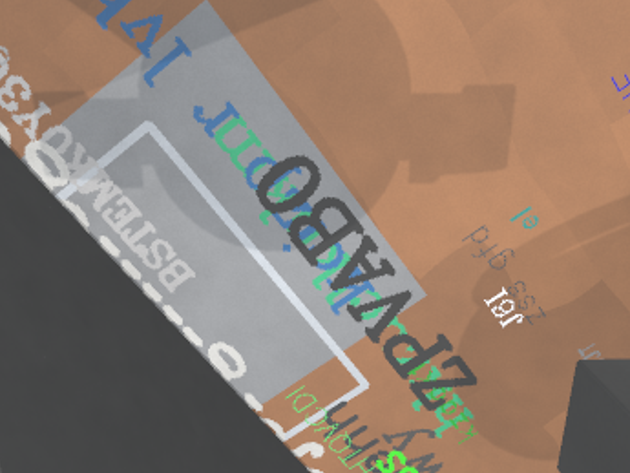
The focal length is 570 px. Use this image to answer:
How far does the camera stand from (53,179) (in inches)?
7.89

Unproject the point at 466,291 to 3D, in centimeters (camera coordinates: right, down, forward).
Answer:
(5.9, 2.2, 22.5)

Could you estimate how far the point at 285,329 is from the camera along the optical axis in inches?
8.87

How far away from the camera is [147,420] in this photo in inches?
28.88

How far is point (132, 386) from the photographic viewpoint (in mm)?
753

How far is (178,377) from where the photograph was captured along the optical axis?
0.873 metres

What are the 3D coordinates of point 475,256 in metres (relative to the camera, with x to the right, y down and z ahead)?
(0.061, 0.008, 0.220)

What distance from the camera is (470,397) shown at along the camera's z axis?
241 mm

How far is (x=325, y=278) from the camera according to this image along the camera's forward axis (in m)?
0.219

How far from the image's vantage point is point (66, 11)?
183 mm

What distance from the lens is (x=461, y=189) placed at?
212mm
